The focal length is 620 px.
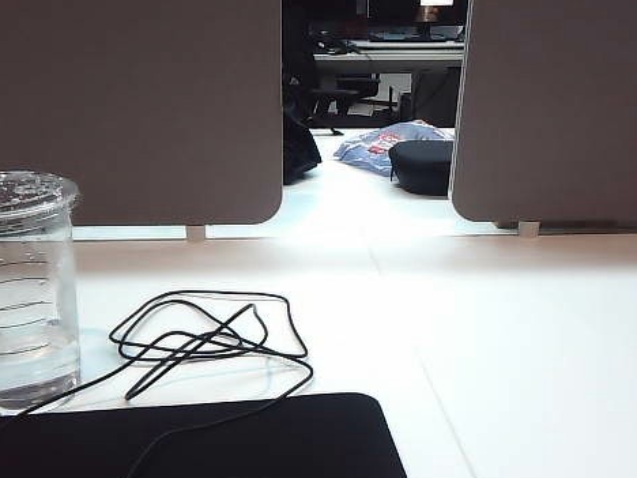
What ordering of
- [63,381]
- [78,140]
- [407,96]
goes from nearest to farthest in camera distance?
[63,381], [78,140], [407,96]

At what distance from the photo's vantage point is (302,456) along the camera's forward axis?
1.203ft

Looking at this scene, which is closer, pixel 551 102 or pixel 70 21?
pixel 70 21

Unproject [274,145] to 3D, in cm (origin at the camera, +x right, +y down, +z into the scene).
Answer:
(-4.9, -10.4, 69.1)

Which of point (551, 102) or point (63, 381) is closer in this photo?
point (63, 381)

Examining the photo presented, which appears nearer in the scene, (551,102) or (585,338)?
(585,338)

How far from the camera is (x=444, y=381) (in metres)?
0.458

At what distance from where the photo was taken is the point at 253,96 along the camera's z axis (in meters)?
0.669

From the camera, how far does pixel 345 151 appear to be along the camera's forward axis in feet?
3.788

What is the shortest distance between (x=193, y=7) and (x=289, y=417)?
1.408 feet

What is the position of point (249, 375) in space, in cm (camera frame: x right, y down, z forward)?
(-5.2, 10.2, 46.0)

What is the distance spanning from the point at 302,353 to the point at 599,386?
22.4 centimetres

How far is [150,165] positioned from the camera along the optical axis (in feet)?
2.247

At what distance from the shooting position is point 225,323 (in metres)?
0.534

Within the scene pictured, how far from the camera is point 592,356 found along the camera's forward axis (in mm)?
500

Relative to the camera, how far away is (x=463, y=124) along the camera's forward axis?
703 mm

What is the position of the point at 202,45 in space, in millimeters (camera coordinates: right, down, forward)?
(-119, -198, 645)

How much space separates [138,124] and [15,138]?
129 mm

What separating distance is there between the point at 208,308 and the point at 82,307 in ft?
0.377

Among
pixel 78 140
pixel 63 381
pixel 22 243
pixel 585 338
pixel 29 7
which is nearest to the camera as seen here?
pixel 22 243

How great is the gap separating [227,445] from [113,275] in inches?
12.18

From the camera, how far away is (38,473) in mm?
348

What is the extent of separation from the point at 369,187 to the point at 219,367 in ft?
1.849
